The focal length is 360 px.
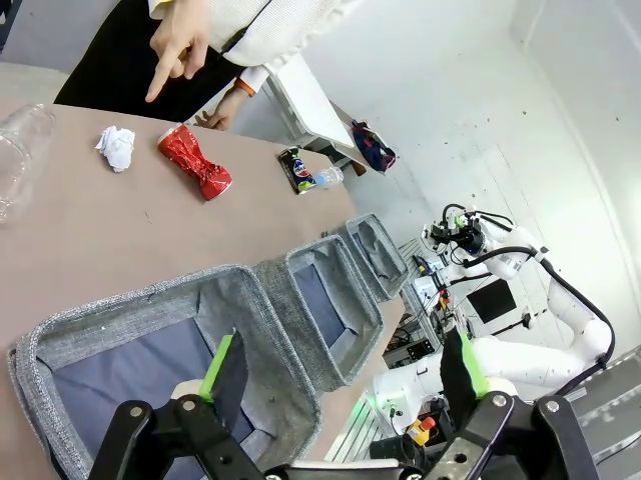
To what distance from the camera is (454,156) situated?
11.336 ft

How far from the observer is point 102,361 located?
11.30 inches

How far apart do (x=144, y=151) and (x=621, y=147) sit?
348.0 centimetres

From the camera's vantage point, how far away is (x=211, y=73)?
726 mm

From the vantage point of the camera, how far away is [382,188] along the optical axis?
375.8 cm

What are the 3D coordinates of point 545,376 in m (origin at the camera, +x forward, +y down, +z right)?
(0.811, 0.352, 0.592)

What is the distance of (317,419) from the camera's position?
40.3 centimetres

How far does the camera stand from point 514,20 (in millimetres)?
2842

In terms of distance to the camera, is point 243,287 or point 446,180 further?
point 446,180

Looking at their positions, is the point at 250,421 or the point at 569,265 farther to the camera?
the point at 569,265

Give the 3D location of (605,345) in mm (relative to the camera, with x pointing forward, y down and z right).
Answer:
(725, 261, 733)

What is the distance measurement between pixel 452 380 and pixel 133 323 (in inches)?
12.76

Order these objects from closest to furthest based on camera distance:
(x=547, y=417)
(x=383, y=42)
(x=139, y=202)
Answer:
(x=547, y=417)
(x=139, y=202)
(x=383, y=42)

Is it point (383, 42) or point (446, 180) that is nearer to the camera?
point (383, 42)

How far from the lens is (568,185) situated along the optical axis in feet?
9.989

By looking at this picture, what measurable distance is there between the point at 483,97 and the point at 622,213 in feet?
6.069

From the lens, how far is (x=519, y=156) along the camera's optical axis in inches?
126.46

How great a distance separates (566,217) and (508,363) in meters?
3.015

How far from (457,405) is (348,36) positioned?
9.454 feet

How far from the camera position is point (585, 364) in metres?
0.767

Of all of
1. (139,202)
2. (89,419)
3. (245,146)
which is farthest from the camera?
(245,146)

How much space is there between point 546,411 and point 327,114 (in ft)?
5.320

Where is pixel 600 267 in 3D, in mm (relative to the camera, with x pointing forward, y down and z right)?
(2976, 222, 2823)
